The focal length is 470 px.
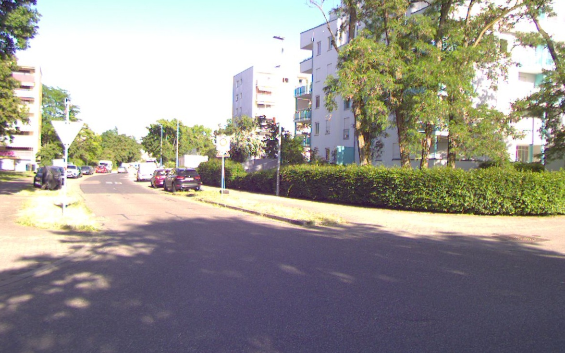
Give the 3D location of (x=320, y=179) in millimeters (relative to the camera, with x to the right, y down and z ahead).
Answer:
(1788, 127, 22677)

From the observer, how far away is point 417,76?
2120cm

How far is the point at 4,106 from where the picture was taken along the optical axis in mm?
36508

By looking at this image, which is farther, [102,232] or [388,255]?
[102,232]

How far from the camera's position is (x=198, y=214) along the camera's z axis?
15.2 metres

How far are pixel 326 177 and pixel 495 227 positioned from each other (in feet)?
31.4

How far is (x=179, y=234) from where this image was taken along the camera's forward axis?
1086 centimetres

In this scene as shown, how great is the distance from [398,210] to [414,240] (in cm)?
632

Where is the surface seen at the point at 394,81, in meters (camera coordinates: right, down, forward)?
(4.96, -4.07, 21.47)

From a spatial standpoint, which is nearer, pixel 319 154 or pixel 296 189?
pixel 296 189

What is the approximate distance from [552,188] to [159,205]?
14010mm

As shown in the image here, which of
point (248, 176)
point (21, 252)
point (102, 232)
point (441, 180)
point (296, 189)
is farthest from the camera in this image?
point (248, 176)

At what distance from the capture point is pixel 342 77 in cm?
2152

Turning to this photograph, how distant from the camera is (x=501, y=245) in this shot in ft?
36.3

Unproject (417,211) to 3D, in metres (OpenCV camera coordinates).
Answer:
(4.76, 1.19, 17.18)

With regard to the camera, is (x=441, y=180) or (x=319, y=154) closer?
(x=441, y=180)

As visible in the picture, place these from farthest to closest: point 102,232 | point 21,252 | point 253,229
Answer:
point 253,229
point 102,232
point 21,252

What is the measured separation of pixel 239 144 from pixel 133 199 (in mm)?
30958

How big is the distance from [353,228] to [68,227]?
7481 millimetres

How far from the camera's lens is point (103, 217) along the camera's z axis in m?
14.2

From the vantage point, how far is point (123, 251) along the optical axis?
8.51 m

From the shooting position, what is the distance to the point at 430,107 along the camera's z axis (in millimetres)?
20186

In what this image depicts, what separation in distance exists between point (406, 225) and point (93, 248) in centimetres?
881
